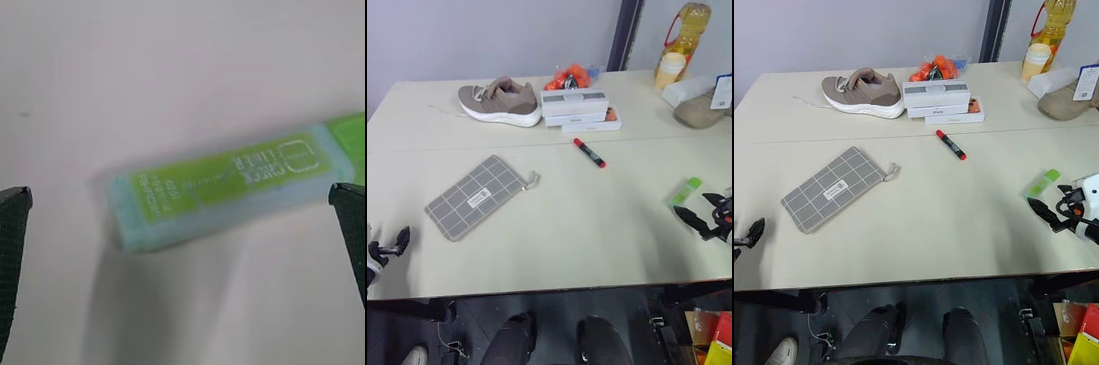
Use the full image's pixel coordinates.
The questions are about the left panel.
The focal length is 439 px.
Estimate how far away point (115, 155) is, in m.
0.157
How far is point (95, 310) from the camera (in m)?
0.125
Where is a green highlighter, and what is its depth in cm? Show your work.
Location: (268, 178)
Edges: (260, 138), (278, 209)
Size in pixels = sqrt((278 - 260)^2 + (209 - 138)^2) = 73 px
Real size: about 2.5 cm
Distance from the camera = focal length * real size / size in pixels = 439 * 2.5 / 73 = 15.0 cm
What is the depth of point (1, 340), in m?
0.077
